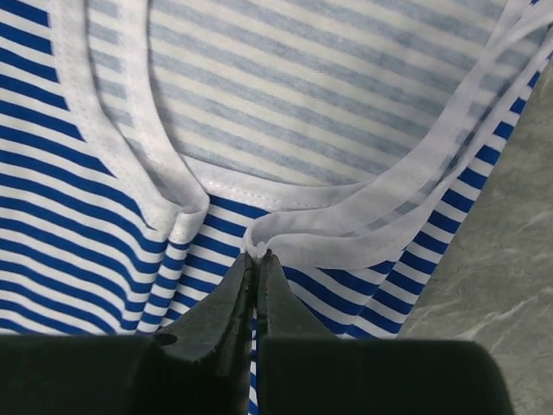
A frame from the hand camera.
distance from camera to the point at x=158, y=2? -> About 15.3 cm.
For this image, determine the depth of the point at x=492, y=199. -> About 16.5 cm.
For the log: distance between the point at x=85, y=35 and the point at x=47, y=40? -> About 1.4 cm.
